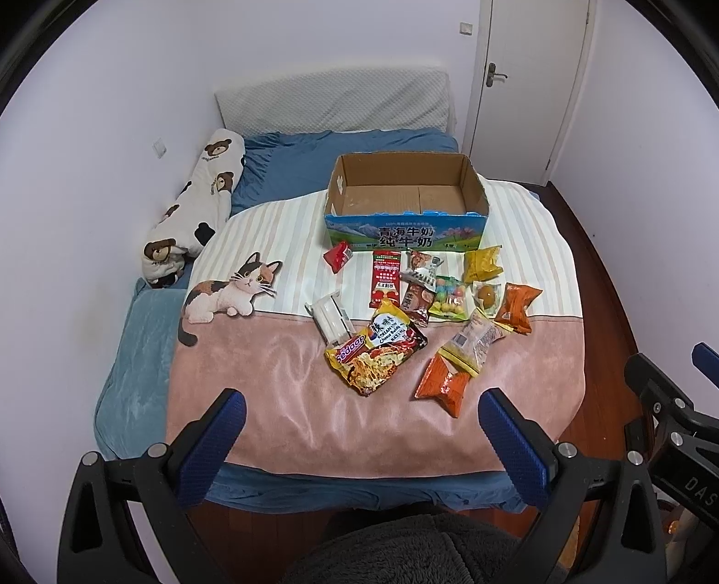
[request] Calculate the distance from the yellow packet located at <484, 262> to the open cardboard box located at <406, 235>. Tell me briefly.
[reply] About 6.4in.
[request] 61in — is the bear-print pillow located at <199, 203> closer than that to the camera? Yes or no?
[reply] yes
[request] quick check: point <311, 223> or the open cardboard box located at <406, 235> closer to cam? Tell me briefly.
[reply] The open cardboard box located at <406, 235> sits closer.
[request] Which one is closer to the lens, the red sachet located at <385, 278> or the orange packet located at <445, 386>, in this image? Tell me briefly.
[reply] the orange packet
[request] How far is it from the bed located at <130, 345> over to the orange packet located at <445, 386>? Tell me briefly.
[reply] I get 37.4in.
